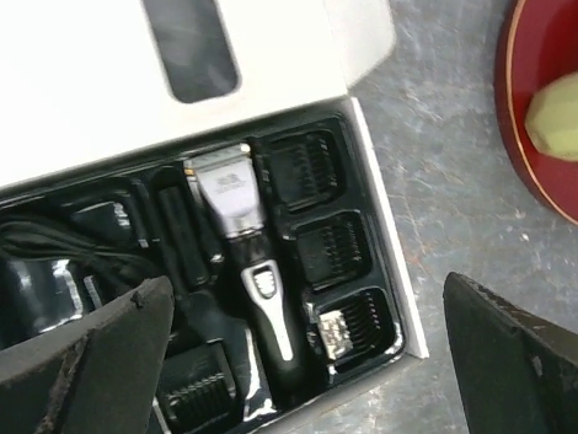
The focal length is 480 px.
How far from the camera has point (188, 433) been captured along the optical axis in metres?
0.310

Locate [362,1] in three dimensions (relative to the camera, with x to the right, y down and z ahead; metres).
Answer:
(0.044, -0.129, 0.290)

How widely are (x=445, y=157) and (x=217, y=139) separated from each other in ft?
0.725

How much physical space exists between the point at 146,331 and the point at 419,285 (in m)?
0.343

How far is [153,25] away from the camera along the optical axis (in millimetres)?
346

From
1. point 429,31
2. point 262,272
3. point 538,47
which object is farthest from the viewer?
point 538,47

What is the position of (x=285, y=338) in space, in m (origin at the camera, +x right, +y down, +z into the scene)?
(-0.002, 0.085, 0.337)

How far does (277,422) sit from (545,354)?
0.276m

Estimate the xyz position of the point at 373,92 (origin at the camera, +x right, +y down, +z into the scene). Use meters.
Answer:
(0.072, -0.105, 0.407)

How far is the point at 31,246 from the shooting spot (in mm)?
281

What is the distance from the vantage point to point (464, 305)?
0.127m

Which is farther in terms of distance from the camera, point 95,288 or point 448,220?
point 448,220

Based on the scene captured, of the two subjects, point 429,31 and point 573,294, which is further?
point 573,294

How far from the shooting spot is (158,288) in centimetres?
13.7

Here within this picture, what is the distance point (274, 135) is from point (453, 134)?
19.6 centimetres

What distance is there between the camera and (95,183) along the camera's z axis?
11.41 inches

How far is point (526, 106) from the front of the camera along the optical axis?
18.02 inches

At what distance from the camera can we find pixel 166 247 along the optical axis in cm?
30.5

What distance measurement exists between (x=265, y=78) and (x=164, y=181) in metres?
0.092

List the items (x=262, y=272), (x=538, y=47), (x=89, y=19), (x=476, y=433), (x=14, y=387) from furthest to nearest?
1. (x=538, y=47)
2. (x=262, y=272)
3. (x=89, y=19)
4. (x=476, y=433)
5. (x=14, y=387)

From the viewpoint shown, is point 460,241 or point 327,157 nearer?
point 327,157

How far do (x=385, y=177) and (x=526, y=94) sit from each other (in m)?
0.177

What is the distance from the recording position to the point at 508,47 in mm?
421
